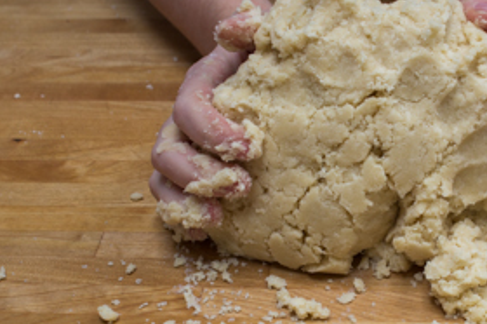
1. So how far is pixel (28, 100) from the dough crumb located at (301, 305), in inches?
9.4 inches
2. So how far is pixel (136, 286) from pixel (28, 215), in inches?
3.3 inches
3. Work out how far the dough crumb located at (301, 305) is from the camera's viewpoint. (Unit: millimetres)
536 millimetres
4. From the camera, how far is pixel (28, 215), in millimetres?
596 millimetres
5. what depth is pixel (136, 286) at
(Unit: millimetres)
555 millimetres
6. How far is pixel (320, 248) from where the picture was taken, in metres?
0.549 metres
